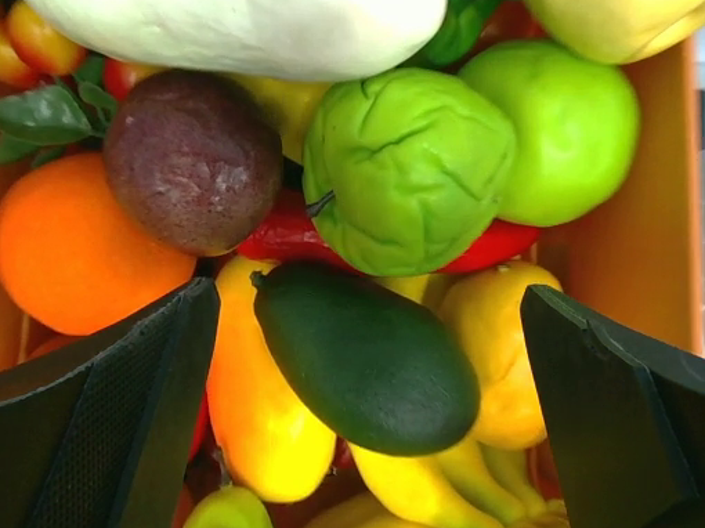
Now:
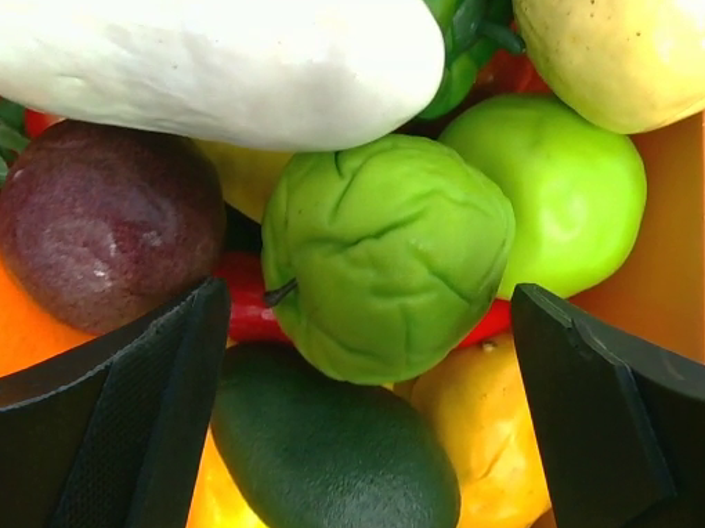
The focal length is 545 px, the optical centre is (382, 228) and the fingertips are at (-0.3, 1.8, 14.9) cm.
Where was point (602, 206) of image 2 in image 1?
[594, 129]
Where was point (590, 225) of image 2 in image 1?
[585, 146]
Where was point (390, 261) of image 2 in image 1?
[408, 163]
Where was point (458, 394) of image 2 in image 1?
[477, 309]
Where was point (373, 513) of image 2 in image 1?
[404, 393]
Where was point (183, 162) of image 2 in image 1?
[254, 112]
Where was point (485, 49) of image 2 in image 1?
[489, 0]
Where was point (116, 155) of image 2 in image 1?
[207, 105]
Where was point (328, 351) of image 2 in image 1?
[360, 246]
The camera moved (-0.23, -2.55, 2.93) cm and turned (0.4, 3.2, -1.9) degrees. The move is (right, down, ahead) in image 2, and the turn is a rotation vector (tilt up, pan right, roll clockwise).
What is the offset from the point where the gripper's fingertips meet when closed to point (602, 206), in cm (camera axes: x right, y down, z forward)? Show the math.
Same point in image 1: (594, 129)
Lens distortion: small
Corrected for the turn = (594, 129) rotated by (-0.4, -3.2, 1.9) degrees = (562, 141)
Shift in y = 141 - 206 = -65 px
Pixels from centre = 141 - 228 = -87 px
Depth = (focal length * move down - pixels from centre * move ahead) / shift = (545 * (-2.55) - (-87) * 2.93) / (-65) = (-1389.75 - (-254.91)) / (-65) = -1134.84 / (-65) = 17.5 cm
Right of the camera = (x - centre x) * depth / focal length = (602 - 382) * 17.5 / 545 = 7.1 cm
Down from the camera = (y - centre y) * depth / focal length = (206 - 228) * 17.5 / 545 = -0.7 cm
From the fingertips = (right, down, depth) - fingertips = (7.1, -0.7, 17.5) - (-0.3, 1.8, 14.9) = (7.4, -2.5, 2.6) cm
Between the fingers? no
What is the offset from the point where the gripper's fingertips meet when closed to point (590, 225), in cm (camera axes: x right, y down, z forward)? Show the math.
Same point in image 1: (585, 146)
Lens distortion: small
Corrected for the turn = (585, 146) rotated by (-0.4, -3.2, 1.9) degrees = (553, 158)
Shift in y = 158 - 225 = -67 px
Pixels from centre = 158 - 228 = -70 px
Depth = (focal length * move down - pixels from centre * move ahead) / shift = (545 * (-2.55) - (-70) * 2.93) / (-67) = (-1389.75 - (-205.1)) / (-67) = -1184.65 / (-67) = 17.7 cm
Right of the camera = (x - centre x) * depth / focal length = (590 - 382) * 17.7 / 545 = 6.8 cm
Down from the camera = (y - centre y) * depth / focal length = (225 - 228) * 17.7 / 545 = -0.1 cm
From the fingertips = (right, down, depth) - fingertips = (6.8, -0.1, 17.7) - (-0.3, 1.8, 14.9) = (7.1, -1.9, 2.8) cm
Between the fingers? no
